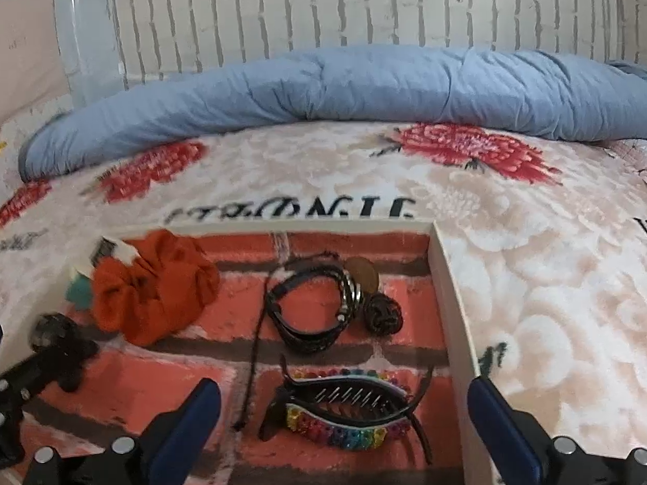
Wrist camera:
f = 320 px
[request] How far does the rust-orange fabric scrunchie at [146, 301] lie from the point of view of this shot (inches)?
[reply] 7.3 inches
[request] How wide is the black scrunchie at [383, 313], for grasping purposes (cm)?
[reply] 2.4 centimetres
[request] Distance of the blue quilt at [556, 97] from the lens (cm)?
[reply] 45.9 centimetres
